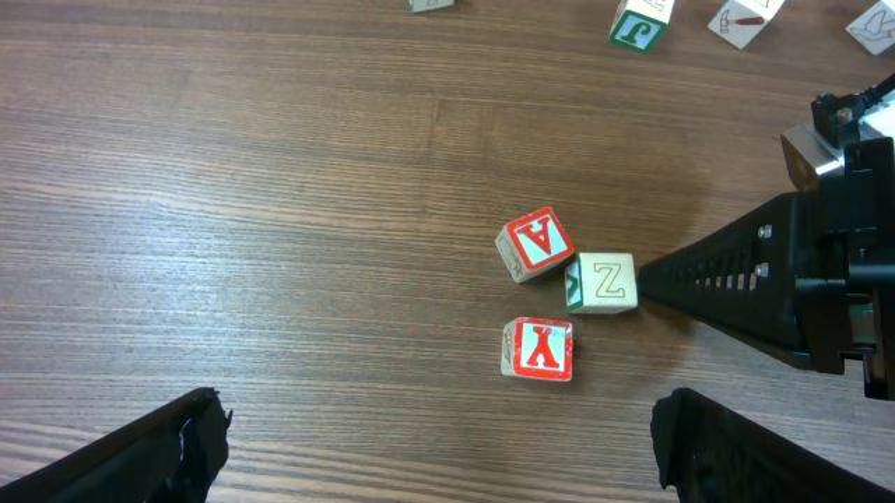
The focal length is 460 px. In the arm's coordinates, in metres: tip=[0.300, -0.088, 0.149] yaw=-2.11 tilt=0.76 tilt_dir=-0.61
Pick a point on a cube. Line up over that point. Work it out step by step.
Cube: at (536, 358)
Where the gripper would land: (426, 400)
Offset right in the picture ≈ 0.054 m
Offset up in the picture ≈ 0.022 m
Picture right, in the arm's axes = (cos(yaw), sin(yaw)) = (cos(-2.11), sin(-2.11)) = (-0.513, -0.858)
Picture up, in the arm's axes = (-sin(yaw), cos(yaw)) = (0.858, -0.513)
Move = offset right × picture right + offset up × picture up = 0.054 × (-0.513, -0.858) + 0.022 × (0.858, -0.513) = (-0.009, -0.058) m
Target = tip + move = (0.300, -0.088) + (-0.009, -0.058) = (0.291, -0.146) m
Distance to move = √((-0.009)² + (-0.058)²) = 0.059 m
Lined up to begin with (within 0.02 m)? 0.059 ≥ 0.02, so no
